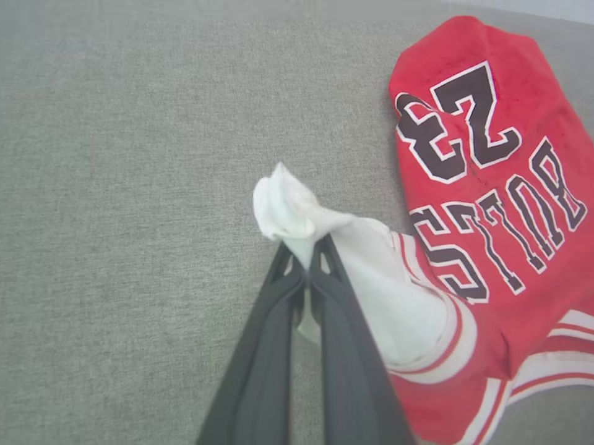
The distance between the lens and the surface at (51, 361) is 16.4 centimeters.
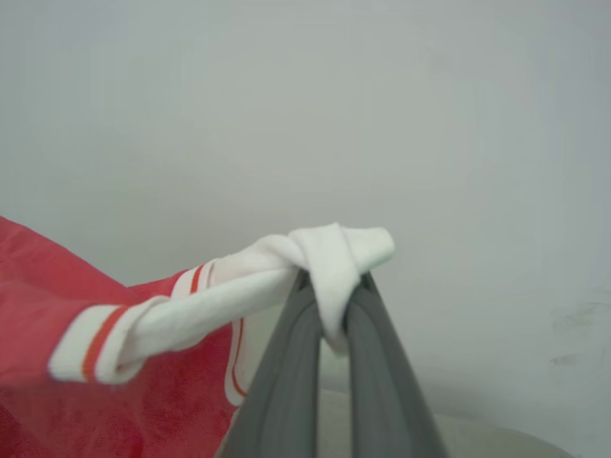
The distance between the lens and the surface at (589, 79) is 32.7 centimeters.
